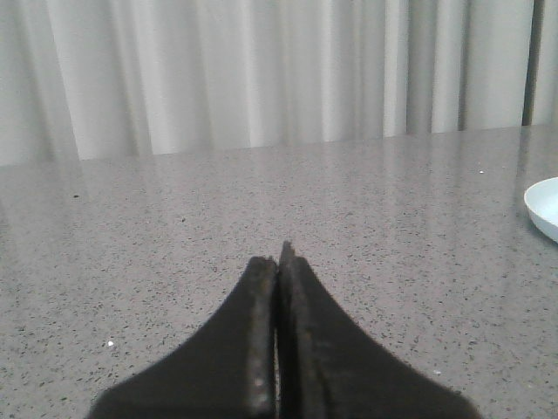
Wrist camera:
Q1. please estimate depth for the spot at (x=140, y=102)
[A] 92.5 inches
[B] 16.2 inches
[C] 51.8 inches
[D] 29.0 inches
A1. D

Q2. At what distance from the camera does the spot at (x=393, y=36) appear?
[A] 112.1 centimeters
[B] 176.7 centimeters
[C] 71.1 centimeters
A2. C

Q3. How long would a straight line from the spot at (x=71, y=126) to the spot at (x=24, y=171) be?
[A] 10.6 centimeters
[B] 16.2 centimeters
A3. A

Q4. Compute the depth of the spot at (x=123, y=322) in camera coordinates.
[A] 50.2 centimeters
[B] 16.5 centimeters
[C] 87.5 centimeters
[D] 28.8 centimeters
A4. D

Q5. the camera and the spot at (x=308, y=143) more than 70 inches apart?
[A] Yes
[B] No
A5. B

